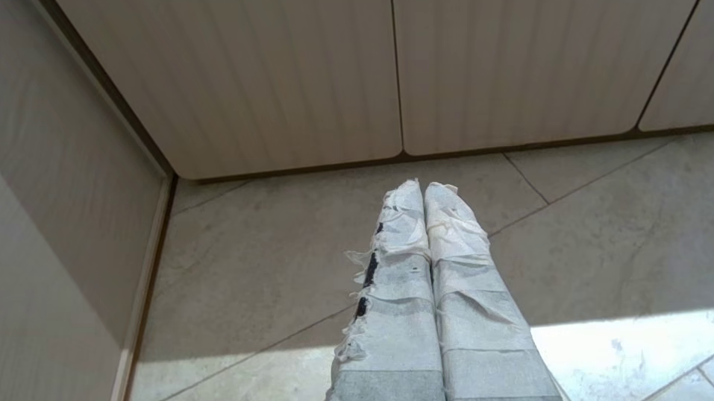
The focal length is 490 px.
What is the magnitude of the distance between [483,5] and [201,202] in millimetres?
619

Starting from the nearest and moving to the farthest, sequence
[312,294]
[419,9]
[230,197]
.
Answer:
[419,9], [312,294], [230,197]

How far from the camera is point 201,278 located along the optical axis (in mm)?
857

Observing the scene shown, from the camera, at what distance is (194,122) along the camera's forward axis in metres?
0.808

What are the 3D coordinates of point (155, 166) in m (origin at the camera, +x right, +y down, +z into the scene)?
(-0.373, -0.062, 0.929)

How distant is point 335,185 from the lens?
3.099 ft

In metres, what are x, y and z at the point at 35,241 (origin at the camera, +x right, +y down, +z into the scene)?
(-0.394, 0.051, 0.613)

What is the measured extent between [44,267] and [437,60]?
59.8 centimetres

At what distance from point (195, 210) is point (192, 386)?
341 mm

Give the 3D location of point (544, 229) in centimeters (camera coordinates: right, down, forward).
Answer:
(32.6, 5.2, 82.8)

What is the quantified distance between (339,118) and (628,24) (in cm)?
44.9

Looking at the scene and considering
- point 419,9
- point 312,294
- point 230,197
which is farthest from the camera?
point 230,197

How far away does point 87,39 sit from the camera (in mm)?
669

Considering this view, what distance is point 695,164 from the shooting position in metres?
0.867

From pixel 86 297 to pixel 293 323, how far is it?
29.9 centimetres

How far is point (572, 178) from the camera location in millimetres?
884

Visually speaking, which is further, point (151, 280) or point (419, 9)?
point (151, 280)

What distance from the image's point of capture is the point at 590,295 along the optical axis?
747 mm

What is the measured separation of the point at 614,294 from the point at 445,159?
15.19 inches

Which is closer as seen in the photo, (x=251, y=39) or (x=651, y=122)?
(x=251, y=39)

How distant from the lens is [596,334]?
708mm

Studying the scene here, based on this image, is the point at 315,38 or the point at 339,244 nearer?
the point at 315,38

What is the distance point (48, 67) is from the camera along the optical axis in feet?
2.199
